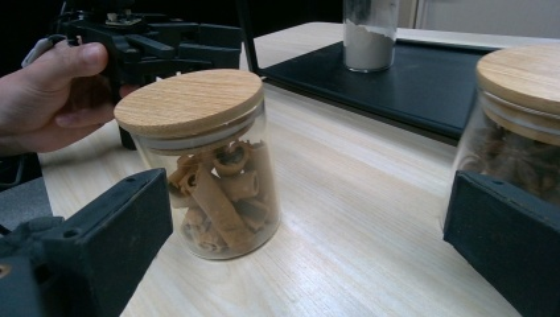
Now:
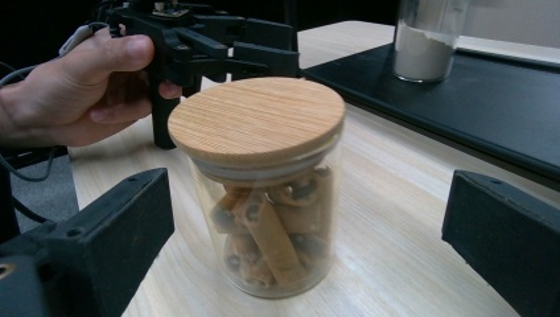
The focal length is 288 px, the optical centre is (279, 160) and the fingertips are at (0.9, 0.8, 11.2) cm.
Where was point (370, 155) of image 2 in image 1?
[318, 137]
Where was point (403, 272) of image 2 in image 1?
[338, 228]
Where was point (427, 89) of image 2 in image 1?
[373, 77]
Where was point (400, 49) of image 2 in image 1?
[347, 44]
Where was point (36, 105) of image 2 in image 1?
[2, 114]
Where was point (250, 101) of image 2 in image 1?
[185, 88]
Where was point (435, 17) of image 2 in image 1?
[373, 13]
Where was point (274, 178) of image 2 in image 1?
[203, 146]
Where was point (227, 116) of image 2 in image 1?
[164, 101]
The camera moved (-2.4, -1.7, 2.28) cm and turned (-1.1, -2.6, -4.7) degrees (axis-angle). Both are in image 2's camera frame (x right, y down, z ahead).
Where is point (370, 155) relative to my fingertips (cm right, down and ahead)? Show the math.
In image 1: (318, 137)
Lens distortion: small
Without the rotation = (318, 137) rotated by (1.1, 2.6, 4.7) degrees = (333, 135)
Parallax in x = 333 − 370 = -37 px
Pixels from centre = 333 − 279 = 54 px
Depth = (focal length × move right − pixels from centre × move ahead) ÷ parallax = (288 × (-2.4) − 54 × 2.28) ÷ (-37) = (-691.2 − 123.12) ÷ (-37) = -814.32 ÷ (-37) = 22.0 cm
Right of the camera = (x − centre x) × depth ÷ focal length = (370 − 279) × 22.0 ÷ 288 = 7.0 cm
Down from the camera = (y − centre y) × depth ÷ focal length = (155 − 160) × 22.0 ÷ 288 = -0.4 cm
Offset = (right, down, depth) − fingertips = (7.0, -0.4, 22.0) − (0.9, 0.8, 11.2) = (6.1, -1.2, 10.8) cm
Would closing now pinch that exact spot? no
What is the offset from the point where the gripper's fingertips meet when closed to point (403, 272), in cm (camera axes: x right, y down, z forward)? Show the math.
In image 1: (338, 228)
Lens distortion: small
Without the rotation = (338, 228) rotated by (1.1, 2.6, 4.7) degrees = (346, 228)
Parallax in x = 346 − 403 = -57 px
Pixels from centre = 346 − 279 = 67 px
Depth = (focal length × move right − pixels from centre × move ahead) ÷ parallax = (288 × (-2.4) − 67 × 2.28) ÷ (-57) = (-691.2 − 152.76) ÷ (-57) = -843.96 ÷ (-57) = 14.8 cm
Right of the camera = (x − centre x) × depth ÷ focal length = (403 − 279) × 14.8 ÷ 288 = 6.4 cm
Down from the camera = (y − centre y) × depth ÷ focal length = (272 − 160) × 14.8 ÷ 288 = 5.8 cm
Offset = (right, down, depth) − fingertips = (6.4, 5.8, 14.8) − (0.9, 0.8, 11.2) = (5.5, 5.0, 3.6) cm
Would closing now pinch that exact spot? no
